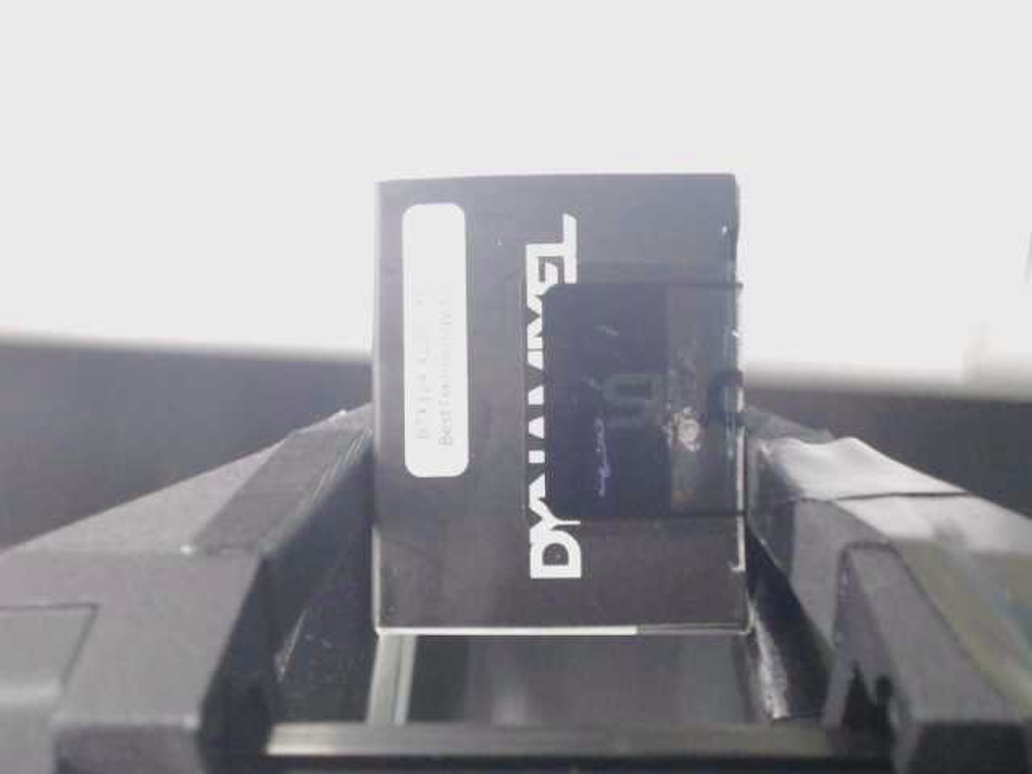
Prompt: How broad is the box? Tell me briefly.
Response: I'd estimate 4.8 cm.

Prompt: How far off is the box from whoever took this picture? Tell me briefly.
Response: It's about 13.7 cm away.

